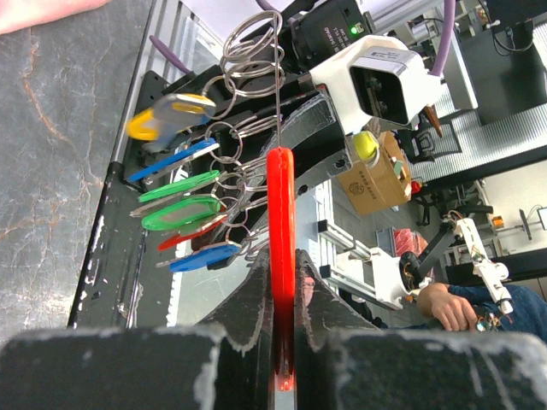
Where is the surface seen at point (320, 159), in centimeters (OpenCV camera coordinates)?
(3.3, -3.1, 25.3)

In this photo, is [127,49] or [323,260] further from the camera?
[323,260]

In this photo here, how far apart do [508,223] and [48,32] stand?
4837 millimetres

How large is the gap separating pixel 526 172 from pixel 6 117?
4911 mm

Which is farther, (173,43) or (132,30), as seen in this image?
(173,43)

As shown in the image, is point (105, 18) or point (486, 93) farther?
point (486, 93)

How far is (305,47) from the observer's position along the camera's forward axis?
0.29 meters

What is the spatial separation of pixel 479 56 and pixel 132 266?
445.4 cm

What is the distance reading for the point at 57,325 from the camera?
376 millimetres

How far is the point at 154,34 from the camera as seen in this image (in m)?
0.61

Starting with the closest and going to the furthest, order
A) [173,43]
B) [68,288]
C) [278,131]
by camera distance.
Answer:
1. [278,131]
2. [68,288]
3. [173,43]

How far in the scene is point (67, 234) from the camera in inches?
16.06

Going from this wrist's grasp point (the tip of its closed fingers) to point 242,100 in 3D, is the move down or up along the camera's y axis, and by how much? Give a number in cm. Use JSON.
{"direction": "up", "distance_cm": 9.0}

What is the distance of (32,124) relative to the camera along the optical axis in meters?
0.41

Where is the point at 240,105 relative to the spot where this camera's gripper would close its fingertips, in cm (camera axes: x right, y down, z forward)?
(-2.7, -8.7, 10.4)

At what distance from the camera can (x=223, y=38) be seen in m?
0.74

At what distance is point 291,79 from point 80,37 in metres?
0.39

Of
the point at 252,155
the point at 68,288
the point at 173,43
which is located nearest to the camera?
the point at 252,155

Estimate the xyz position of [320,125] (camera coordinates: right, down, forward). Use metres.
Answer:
(0.031, -0.051, 0.237)

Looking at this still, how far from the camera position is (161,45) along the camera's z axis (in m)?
0.59

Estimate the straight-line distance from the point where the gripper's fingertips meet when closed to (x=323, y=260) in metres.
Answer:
0.72

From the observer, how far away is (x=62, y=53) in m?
0.46

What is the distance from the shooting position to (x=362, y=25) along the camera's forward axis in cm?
27.5

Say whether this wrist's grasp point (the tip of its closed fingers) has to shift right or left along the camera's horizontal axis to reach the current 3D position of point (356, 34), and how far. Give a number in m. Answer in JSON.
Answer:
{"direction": "right", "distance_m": 0.059}

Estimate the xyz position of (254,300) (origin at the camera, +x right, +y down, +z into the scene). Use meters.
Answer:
(-0.005, 0.023, 0.090)

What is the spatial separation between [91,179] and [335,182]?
2.74 metres

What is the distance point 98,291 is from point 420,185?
146.53 inches
